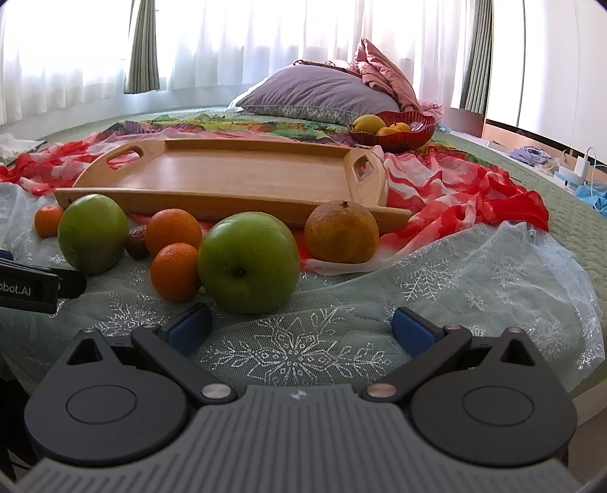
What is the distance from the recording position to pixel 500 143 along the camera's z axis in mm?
1213

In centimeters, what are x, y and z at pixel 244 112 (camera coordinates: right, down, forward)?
(-24.9, -58.3, 116.8)

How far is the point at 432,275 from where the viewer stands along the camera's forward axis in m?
0.179

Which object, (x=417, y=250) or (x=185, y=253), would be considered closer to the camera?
(x=185, y=253)

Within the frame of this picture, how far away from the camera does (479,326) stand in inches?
5.42

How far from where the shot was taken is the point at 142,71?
53.11 inches

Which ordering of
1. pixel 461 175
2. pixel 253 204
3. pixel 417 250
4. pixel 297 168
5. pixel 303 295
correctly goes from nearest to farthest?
pixel 303 295 < pixel 417 250 < pixel 253 204 < pixel 297 168 < pixel 461 175

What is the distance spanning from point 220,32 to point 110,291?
1865 mm

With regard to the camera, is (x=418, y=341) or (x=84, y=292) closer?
(x=418, y=341)

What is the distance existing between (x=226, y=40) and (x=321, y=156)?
157.9cm

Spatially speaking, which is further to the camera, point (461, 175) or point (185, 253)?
point (461, 175)

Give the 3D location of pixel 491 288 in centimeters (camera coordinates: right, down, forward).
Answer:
(13.6, 3.3, 16.7)

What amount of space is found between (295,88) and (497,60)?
50.21 inches

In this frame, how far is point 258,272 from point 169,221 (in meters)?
0.080

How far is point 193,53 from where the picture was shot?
57.34 inches

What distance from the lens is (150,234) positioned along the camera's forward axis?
171 mm

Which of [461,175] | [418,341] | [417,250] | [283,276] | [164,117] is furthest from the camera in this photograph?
[164,117]

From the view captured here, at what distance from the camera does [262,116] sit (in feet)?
3.374

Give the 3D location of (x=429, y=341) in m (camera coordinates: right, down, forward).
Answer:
(0.048, 0.037, 0.092)

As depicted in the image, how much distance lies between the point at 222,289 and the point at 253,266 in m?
0.021

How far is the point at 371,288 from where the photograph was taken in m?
0.166

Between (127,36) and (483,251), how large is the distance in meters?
2.147

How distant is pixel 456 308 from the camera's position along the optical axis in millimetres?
152
